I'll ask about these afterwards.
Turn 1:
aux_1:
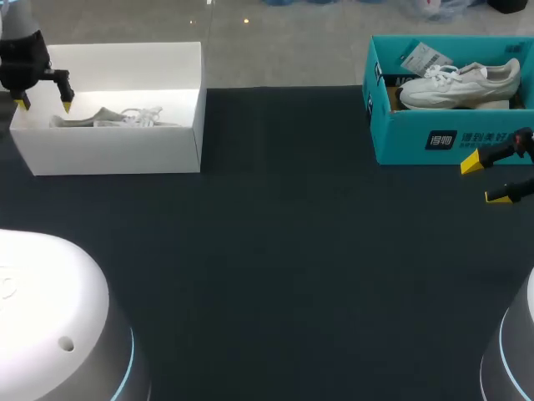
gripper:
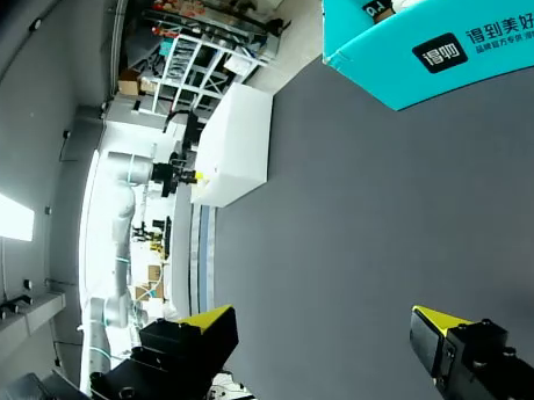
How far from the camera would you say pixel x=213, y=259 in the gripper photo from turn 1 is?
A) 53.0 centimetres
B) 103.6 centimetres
B
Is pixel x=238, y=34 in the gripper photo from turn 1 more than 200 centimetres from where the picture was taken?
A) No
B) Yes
B
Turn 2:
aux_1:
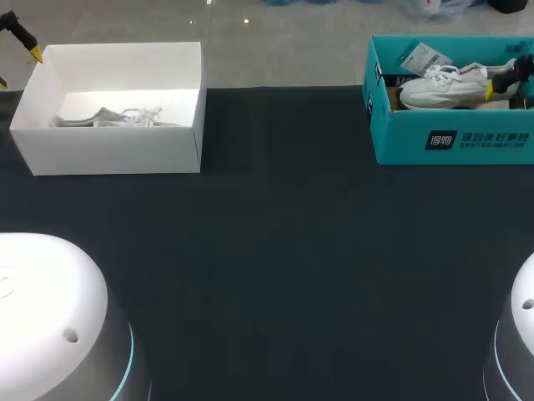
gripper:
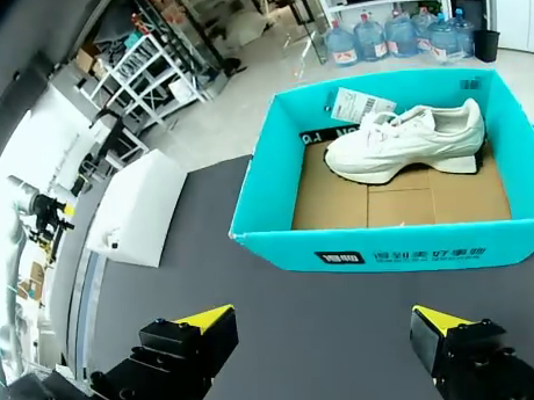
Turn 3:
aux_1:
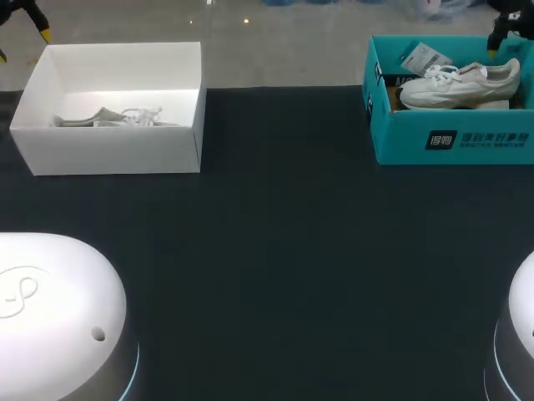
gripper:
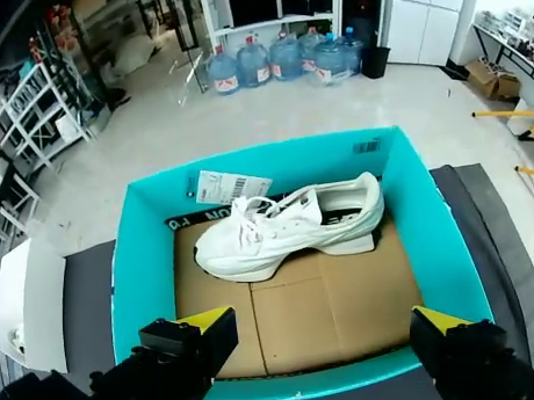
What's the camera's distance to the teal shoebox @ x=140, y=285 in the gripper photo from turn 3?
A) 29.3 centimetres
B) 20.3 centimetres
A
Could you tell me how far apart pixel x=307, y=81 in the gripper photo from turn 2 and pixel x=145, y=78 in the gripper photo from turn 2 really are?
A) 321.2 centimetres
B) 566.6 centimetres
A
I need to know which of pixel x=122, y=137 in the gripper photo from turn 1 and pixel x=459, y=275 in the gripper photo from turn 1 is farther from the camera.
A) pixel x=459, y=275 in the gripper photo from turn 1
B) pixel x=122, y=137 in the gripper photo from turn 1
B
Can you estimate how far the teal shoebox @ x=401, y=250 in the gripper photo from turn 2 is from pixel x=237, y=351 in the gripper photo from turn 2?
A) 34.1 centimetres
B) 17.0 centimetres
A
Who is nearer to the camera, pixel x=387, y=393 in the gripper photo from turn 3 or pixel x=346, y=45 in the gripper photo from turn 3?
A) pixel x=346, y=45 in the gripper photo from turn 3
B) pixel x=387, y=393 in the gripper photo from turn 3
B
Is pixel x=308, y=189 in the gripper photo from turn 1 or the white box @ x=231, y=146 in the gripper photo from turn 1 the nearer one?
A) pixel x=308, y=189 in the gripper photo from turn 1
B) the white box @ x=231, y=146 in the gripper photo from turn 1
A
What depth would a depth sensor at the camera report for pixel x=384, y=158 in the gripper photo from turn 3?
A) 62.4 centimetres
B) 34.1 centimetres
B
